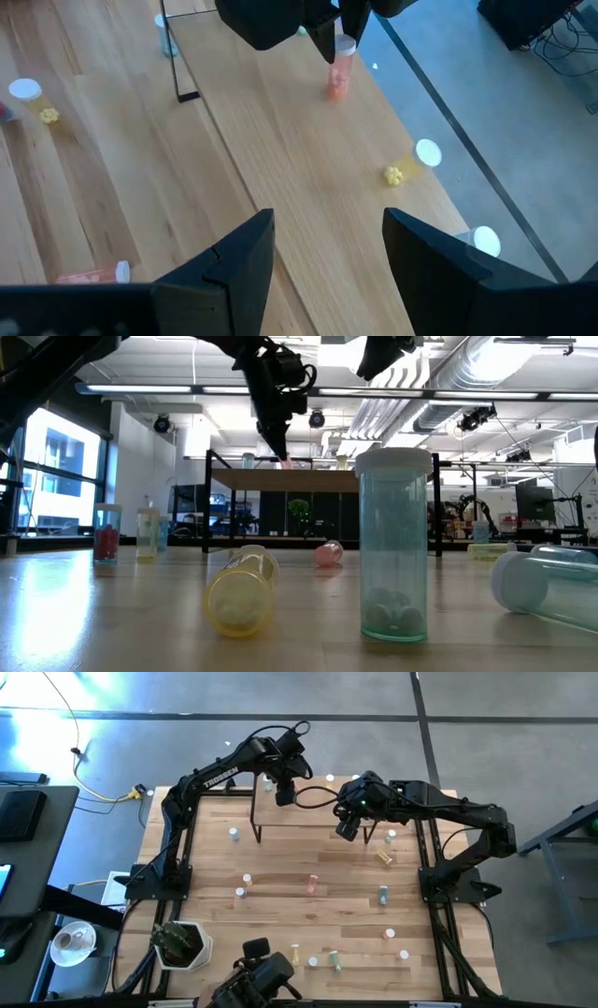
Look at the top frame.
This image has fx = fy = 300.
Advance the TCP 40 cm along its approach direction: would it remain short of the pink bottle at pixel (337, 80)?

No

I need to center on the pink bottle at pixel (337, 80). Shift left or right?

right

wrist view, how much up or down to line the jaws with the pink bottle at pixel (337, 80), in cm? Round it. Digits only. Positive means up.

+3

